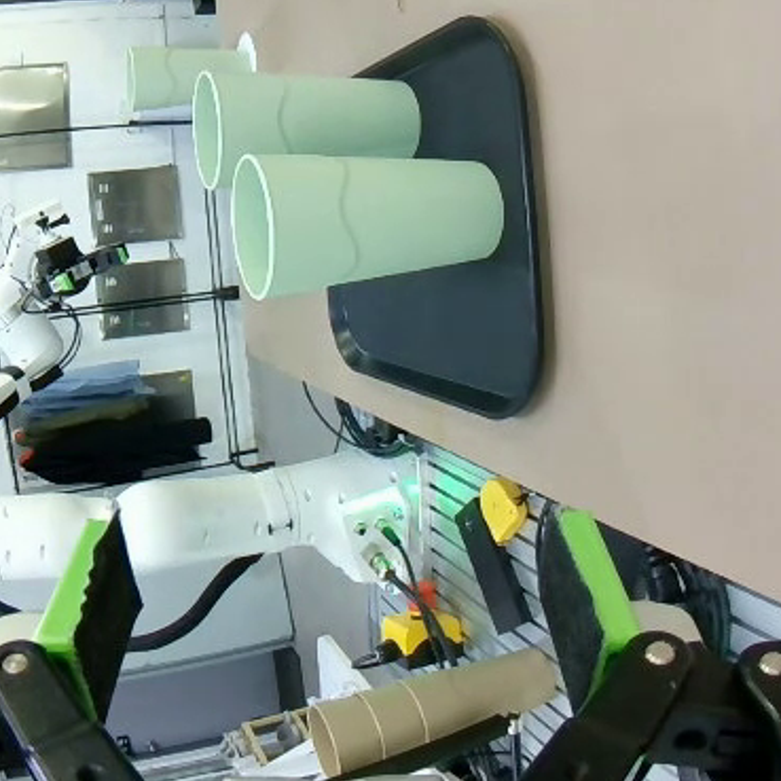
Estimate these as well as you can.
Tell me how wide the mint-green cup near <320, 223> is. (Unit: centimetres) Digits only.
7.1
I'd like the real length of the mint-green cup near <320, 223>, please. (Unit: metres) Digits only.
0.172
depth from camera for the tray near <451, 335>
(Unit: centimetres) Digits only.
55.9
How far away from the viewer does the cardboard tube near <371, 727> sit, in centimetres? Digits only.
64.8
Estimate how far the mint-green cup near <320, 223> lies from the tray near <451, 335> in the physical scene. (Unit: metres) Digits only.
0.177
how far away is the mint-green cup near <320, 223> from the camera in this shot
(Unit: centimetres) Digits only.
42.5
